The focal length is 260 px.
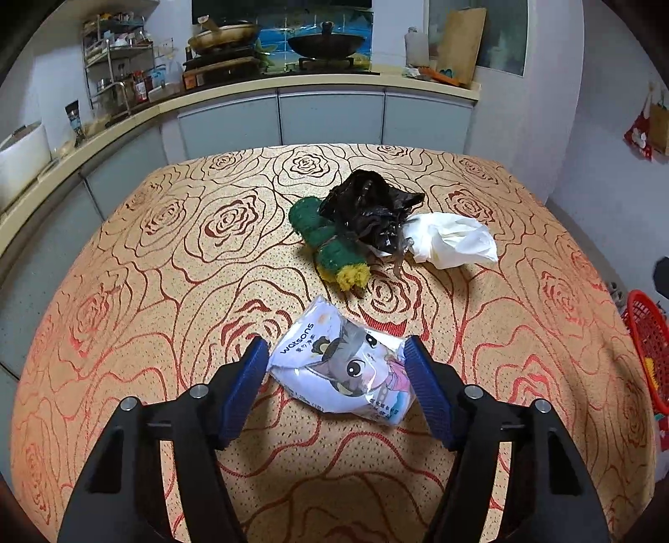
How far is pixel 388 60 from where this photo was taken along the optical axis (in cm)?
98.6

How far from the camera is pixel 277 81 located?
638mm

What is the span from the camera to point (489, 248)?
14.5 cm

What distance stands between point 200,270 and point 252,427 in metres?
0.132

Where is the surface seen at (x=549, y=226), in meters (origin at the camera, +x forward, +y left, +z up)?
(0.243, -0.278, 0.067)

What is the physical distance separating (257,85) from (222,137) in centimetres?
21.9

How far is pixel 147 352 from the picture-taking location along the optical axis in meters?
0.138

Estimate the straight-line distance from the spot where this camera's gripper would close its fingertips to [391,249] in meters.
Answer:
0.065

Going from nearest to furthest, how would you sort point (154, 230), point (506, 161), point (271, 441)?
point (271, 441), point (154, 230), point (506, 161)

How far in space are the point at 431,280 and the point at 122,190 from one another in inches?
29.60

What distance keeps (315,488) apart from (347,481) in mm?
16

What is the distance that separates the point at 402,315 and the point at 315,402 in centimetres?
8.1

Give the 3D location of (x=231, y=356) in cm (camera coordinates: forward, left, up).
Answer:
(14.1, 6.2, -4.7)

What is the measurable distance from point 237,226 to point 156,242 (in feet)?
0.303

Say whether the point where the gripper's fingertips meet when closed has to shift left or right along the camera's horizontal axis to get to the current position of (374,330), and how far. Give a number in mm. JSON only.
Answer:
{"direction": "right", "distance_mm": 25}

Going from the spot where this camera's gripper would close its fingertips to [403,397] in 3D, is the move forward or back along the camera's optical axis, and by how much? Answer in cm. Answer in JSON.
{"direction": "back", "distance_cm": 2.3}

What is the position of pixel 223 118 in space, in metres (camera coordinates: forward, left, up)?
(0.691, 0.376, 0.536)

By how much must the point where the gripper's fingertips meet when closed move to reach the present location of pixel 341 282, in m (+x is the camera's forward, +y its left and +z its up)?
(0.025, -0.004, 0.032)

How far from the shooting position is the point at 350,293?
0.174 m

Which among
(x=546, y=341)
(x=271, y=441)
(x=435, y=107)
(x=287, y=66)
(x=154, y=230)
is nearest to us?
(x=271, y=441)

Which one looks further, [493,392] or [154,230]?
[154,230]

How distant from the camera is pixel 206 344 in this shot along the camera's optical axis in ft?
0.478

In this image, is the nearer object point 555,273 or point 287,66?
point 555,273

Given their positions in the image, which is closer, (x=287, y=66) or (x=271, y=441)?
(x=271, y=441)

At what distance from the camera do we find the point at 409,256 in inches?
7.85

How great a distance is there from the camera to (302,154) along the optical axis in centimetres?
34.6

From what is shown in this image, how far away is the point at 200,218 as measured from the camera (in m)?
0.241
